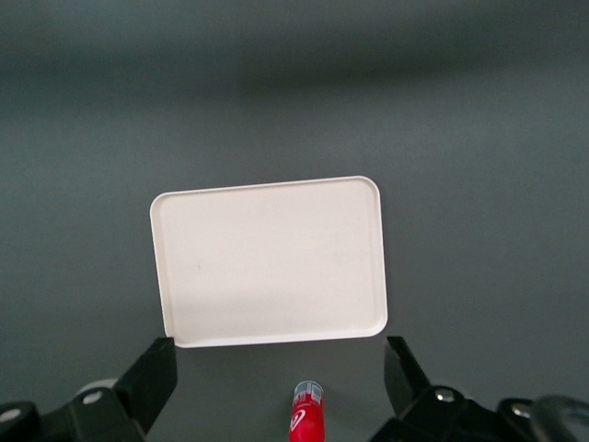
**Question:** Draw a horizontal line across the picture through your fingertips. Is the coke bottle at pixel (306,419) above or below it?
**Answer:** below

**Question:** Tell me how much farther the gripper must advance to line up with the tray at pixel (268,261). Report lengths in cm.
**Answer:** about 43.9 centimeters

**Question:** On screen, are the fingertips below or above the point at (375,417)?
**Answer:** above

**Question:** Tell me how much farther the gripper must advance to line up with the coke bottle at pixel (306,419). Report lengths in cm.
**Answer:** about 32.8 centimeters

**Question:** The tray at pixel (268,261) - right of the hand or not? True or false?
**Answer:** false

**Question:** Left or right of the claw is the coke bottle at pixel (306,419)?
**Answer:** right

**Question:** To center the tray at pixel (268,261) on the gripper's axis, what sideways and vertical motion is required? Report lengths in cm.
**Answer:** left 4.4 centimeters, down 7.2 centimeters

